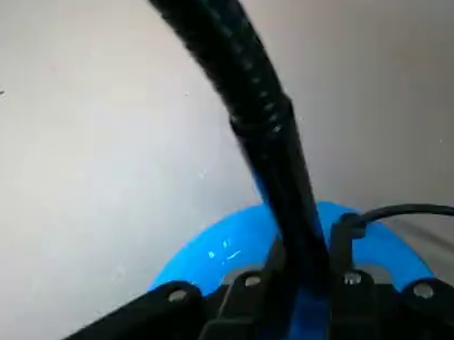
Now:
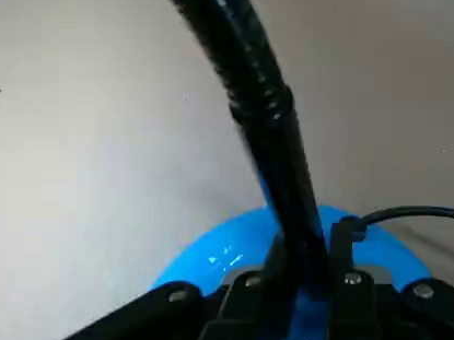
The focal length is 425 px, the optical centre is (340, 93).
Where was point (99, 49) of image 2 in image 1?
[97, 48]
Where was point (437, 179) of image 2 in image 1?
[433, 170]
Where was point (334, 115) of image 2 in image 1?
[330, 108]
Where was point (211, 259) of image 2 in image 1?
[211, 254]
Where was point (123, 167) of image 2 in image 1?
[123, 165]
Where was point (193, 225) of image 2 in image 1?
[193, 221]
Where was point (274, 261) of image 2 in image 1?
on the gripper
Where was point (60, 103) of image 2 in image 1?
[61, 103]
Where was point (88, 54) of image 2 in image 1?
[86, 53]
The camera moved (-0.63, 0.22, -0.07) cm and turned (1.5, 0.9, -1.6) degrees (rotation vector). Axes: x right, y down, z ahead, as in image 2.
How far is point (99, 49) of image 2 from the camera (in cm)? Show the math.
Match in image 1: (97, 48)
Lens distortion: small
With the camera's turn undone = (97, 48) rotated by (-1.5, -0.9, 1.6) degrees = (90, 52)
Disparity in x = 90 - 99 = -9 px, too small to triangulate
Estimated depth ≈ 30.3 cm
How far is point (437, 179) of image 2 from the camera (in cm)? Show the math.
Match in image 1: (433, 170)
Lens distortion: small
With the camera's turn undone = (433, 170) rotated by (-1.5, -0.9, 1.6) degrees = (424, 184)
Disparity in x = 424 - 437 = -13 px
Pixels from centre = 424 - 340 = 84 px
Depth = (focal length · move right - pixels from centre · move ahead) / disparity = (425 · (-0.63) - 84 · (-0.07)) / (-13) = (-267.75 - (-5.88)) / (-13) = -261.87 / (-13) = 20.1 cm
